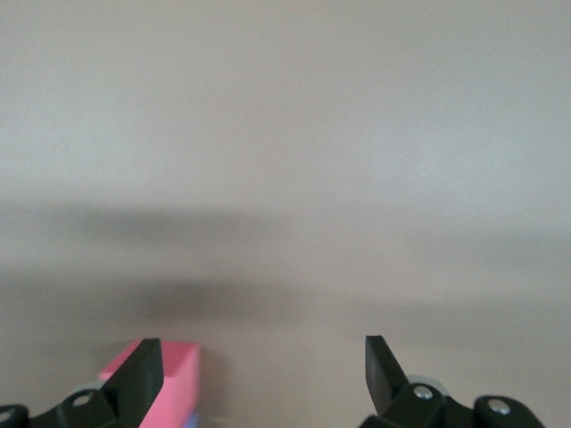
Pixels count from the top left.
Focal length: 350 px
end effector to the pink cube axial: 0.094 metres
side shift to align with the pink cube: Left by 0.078 metres
